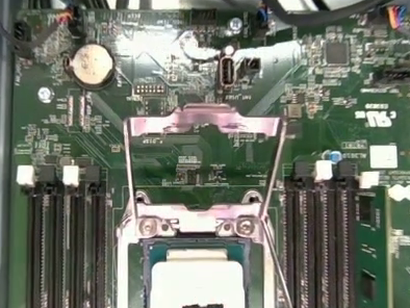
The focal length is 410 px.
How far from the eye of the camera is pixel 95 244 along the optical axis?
0.645ft

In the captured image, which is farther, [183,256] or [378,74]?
[378,74]

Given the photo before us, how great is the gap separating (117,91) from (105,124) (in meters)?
0.017

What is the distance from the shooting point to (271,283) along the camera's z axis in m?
0.205

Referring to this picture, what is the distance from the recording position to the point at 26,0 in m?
0.216

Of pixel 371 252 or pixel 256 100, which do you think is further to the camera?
pixel 256 100

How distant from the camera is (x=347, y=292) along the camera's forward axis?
207mm

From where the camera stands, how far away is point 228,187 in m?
0.207

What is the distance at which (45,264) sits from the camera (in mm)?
196

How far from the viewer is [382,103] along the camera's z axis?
21.7cm

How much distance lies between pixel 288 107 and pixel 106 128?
92 millimetres

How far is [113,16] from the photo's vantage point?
208mm

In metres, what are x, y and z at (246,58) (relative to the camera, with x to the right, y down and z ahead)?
(0.020, -0.047, 0.204)

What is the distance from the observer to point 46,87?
20.2cm

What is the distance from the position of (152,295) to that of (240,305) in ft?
0.138

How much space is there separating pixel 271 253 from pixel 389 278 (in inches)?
2.05

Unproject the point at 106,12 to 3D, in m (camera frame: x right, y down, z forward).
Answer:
(-0.050, -0.073, 0.208)

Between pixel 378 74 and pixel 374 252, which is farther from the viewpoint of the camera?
pixel 378 74

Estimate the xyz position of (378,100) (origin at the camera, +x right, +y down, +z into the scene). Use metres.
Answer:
(0.089, -0.028, 0.217)

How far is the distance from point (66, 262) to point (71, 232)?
0.59 inches

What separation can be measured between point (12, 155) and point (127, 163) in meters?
0.058
